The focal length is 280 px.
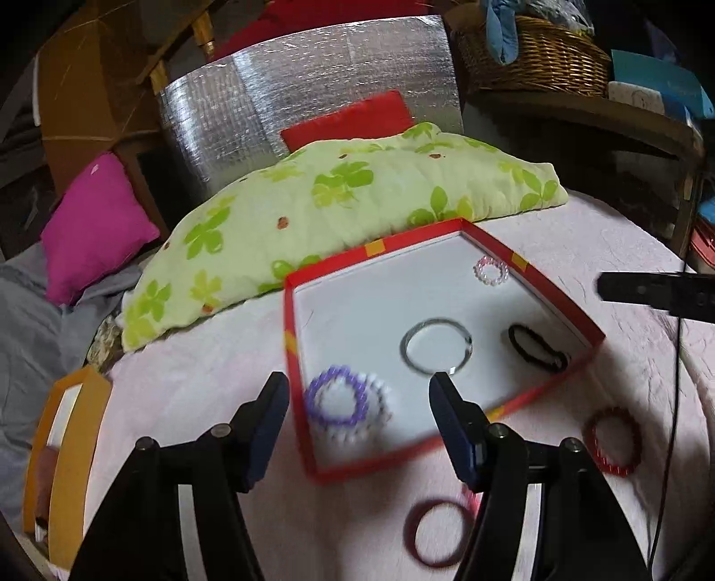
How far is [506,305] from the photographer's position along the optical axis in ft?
0.844

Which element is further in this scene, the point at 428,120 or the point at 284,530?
the point at 428,120

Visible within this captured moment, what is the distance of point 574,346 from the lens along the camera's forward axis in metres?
0.197

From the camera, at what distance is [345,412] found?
211 millimetres

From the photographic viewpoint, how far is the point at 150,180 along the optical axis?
0.623 meters

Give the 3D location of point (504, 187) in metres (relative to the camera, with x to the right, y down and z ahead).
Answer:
(0.247, -0.200, 0.380)

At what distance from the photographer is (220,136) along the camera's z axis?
2.346ft

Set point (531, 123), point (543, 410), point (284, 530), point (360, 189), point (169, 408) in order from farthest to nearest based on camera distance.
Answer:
1. point (531, 123)
2. point (360, 189)
3. point (169, 408)
4. point (543, 410)
5. point (284, 530)

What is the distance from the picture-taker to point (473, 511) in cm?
13.2

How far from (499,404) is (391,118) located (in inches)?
34.16

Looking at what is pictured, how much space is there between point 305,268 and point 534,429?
0.320 metres

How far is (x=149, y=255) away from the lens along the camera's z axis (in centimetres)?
55.6

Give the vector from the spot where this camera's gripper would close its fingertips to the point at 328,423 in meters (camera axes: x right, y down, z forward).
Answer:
(-0.022, 0.057, 0.073)

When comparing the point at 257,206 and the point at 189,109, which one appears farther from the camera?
the point at 189,109

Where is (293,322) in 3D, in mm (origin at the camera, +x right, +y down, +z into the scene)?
(-72, 18, 306)

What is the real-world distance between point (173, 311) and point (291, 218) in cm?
23.9

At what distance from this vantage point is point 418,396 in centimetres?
21.1

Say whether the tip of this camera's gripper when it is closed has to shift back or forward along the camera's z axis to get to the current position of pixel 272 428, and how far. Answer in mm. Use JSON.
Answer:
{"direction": "back", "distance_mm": 41}

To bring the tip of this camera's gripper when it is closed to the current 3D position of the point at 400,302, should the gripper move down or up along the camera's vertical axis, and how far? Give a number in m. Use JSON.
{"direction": "up", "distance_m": 0.040}

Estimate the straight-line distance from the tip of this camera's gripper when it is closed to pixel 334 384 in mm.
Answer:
108

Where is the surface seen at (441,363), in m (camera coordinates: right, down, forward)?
(0.074, 0.049, 0.228)

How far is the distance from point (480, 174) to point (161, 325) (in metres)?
0.569

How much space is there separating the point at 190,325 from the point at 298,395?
0.287 metres

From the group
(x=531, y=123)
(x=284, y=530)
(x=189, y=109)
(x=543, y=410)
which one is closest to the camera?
(x=284, y=530)

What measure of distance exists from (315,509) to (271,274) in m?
0.298

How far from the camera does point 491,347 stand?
0.226 m

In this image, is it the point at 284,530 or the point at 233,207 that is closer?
the point at 284,530
